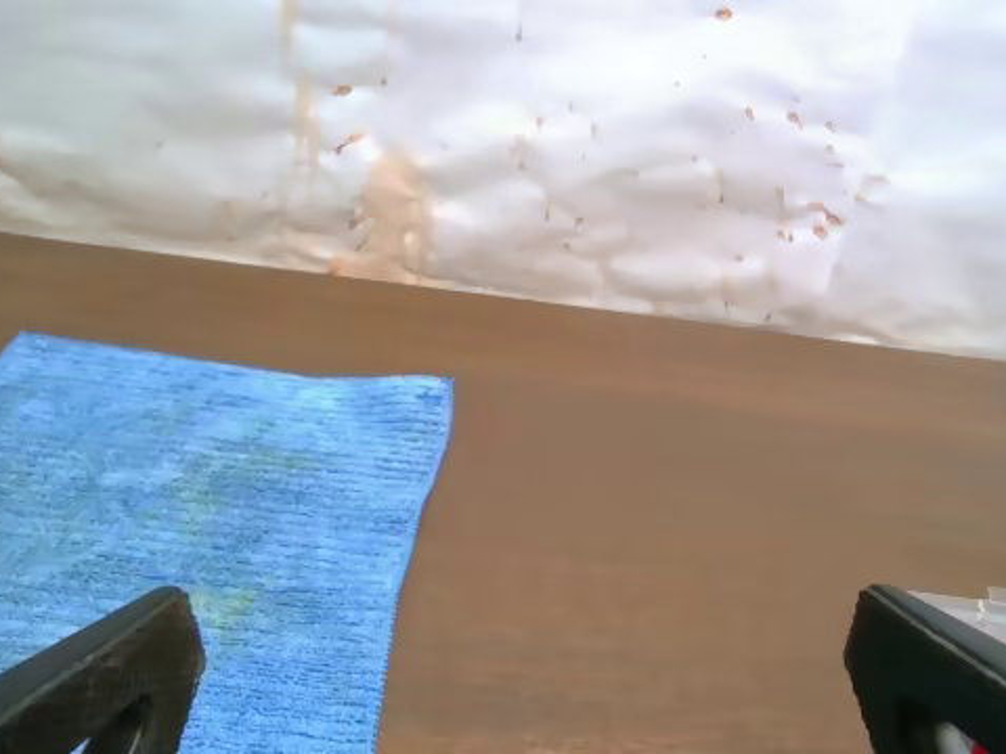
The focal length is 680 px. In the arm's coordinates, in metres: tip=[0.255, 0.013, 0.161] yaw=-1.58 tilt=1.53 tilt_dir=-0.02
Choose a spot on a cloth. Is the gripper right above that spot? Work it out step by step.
Cloth: at (124, 524)
Spot straight below the gripper: below the picture
Offset right in the picture ≈ -0.178 m
Offset up in the picture ≈ 0.174 m
Picture right, in the arm's axes = (cos(yaw), sin(yaw)) = (cos(-1.58), sin(-1.58)) = (-0.009, -1.000)
Picture up, in the arm's axes = (-sin(yaw), cos(yaw)) = (1.000, -0.009)
Move = offset right · picture right + offset up · picture up = -0.178 · (-0.009, -1.000) + 0.174 · (1.000, -0.009) = (0.176, 0.176) m
New position = tip + move = (0.255, 0.013) + (0.176, 0.176) = (0.431, 0.189) m
Length of the move = √(0.176² + 0.176²) = 0.249 m
Lined up (within 0.02 m)? 0.249 ≥ 0.02, so no
